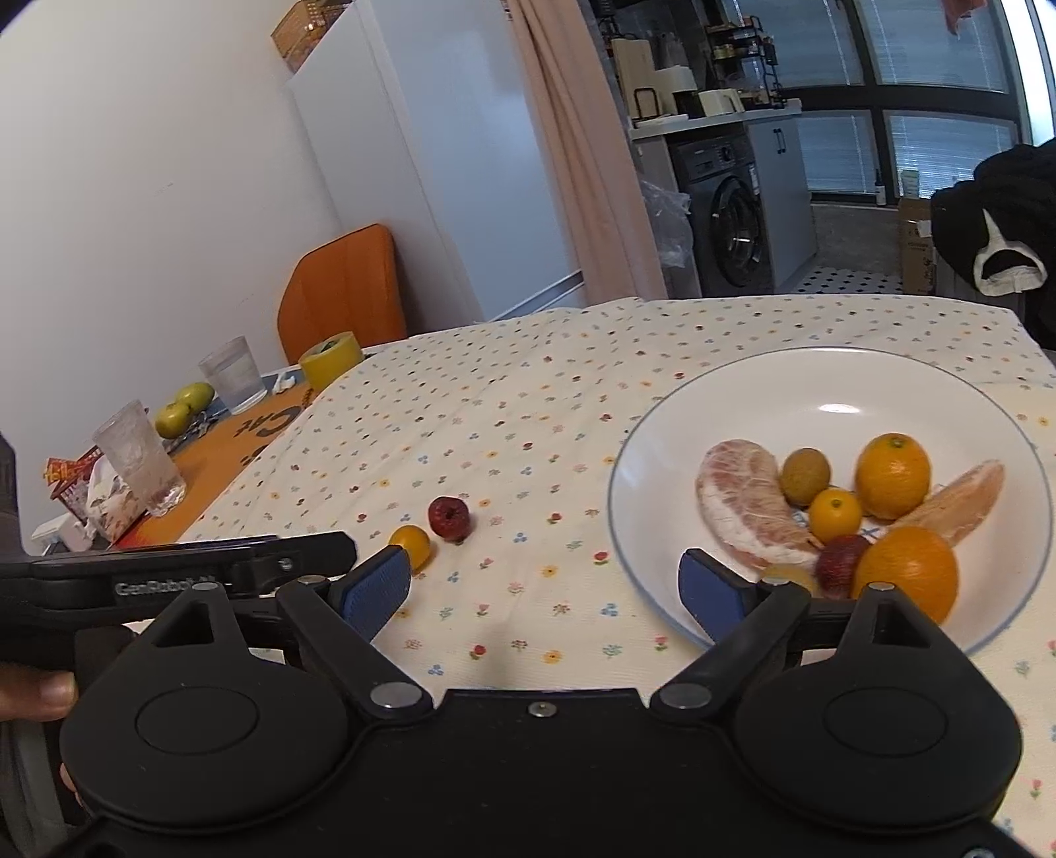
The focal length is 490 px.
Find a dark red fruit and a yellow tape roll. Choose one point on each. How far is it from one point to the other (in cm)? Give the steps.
Dark red fruit: at (449, 513), depth ≈ 27.1 cm
Yellow tape roll: at (338, 352), depth ≈ 55.6 cm
Offset across the image ≈ 24.2 cm
Depth offset = 55.6 - 27.1 = 28.5 cm
Total distance = √(offset across the image² + depth offset²) = √(24.2² + 28.5²) = 37.4 cm
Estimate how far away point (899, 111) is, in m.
1.51
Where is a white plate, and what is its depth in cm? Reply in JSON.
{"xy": [830, 400], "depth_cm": 24.3}
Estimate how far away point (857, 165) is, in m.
1.89
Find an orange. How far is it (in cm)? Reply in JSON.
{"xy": [892, 474], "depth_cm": 17.1}
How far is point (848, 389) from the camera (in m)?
0.24
